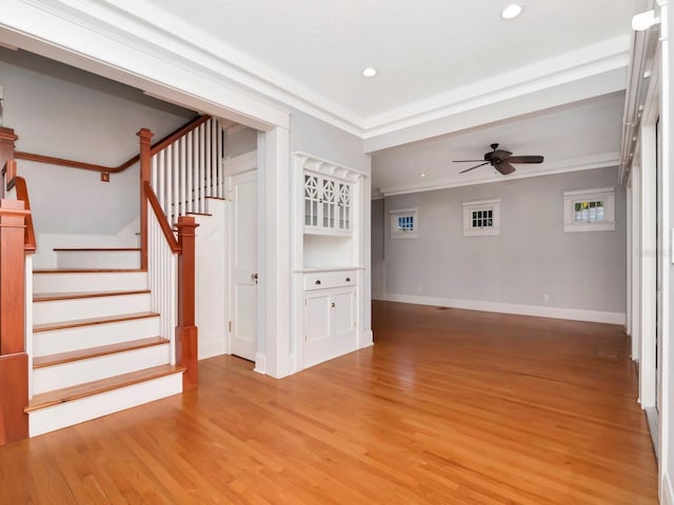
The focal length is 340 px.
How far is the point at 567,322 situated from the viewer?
577 centimetres

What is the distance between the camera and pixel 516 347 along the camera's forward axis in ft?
14.0

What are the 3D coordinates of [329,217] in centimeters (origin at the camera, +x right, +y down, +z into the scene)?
(-9, -40, 387)

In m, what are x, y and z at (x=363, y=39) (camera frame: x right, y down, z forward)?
(0.20, -1.59, 2.55)

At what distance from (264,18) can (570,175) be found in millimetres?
5894

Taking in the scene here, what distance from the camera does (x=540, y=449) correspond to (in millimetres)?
2012

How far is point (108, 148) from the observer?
4328 mm

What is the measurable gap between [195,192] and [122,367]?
2014 mm

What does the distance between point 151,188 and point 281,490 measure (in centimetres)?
288

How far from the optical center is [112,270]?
126 inches

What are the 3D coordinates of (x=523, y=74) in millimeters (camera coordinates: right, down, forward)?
(1601, -1529, 2941)

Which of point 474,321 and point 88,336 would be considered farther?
point 474,321

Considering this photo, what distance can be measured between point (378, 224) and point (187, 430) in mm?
7167

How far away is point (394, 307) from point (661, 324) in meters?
5.94

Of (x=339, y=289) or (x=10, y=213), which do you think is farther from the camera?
(x=339, y=289)

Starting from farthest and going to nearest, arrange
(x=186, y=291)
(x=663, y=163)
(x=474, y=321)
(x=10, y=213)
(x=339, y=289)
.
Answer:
(x=474, y=321) → (x=339, y=289) → (x=186, y=291) → (x=10, y=213) → (x=663, y=163)

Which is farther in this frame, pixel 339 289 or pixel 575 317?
pixel 575 317

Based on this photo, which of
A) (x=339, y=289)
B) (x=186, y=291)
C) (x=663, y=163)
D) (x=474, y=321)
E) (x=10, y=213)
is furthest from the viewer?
(x=474, y=321)

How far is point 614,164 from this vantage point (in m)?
5.56

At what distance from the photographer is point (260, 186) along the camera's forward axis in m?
3.42

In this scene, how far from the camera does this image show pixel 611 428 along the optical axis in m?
2.25

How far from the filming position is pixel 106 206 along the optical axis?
4320mm

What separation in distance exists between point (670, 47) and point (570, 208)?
544 centimetres
